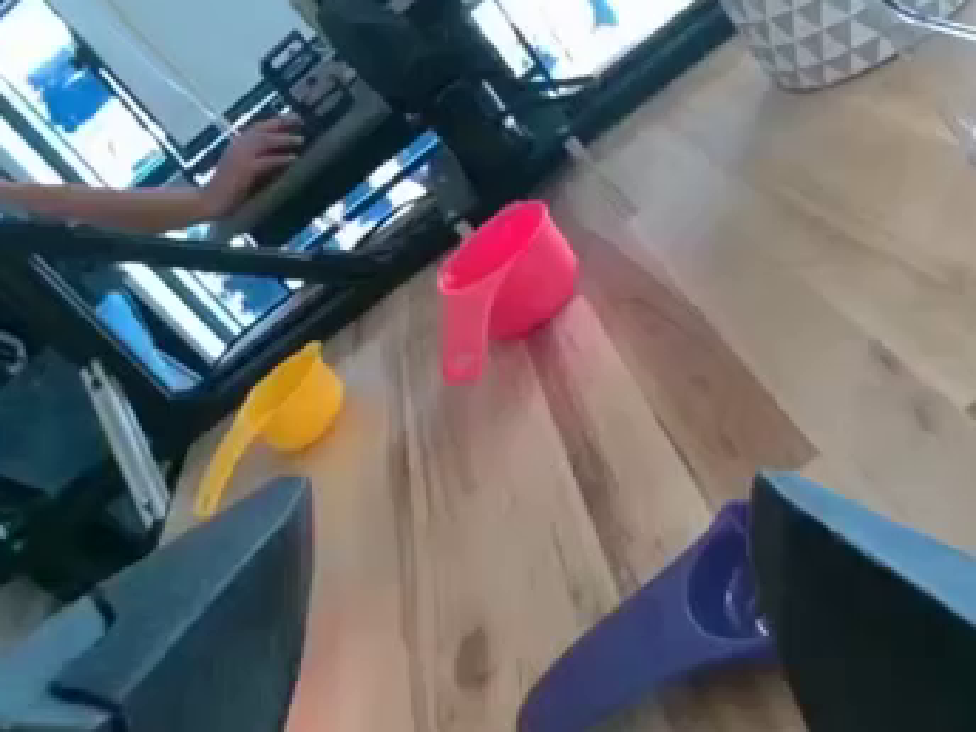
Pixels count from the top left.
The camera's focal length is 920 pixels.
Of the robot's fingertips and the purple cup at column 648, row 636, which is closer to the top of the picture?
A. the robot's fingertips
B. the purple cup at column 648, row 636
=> A.
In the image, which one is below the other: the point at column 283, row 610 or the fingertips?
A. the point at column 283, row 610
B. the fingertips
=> A.
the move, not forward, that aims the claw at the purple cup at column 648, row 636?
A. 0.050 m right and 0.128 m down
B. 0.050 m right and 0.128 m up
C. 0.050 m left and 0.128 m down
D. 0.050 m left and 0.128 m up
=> A.
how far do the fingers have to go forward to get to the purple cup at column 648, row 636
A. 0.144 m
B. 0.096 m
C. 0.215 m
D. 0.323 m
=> A.
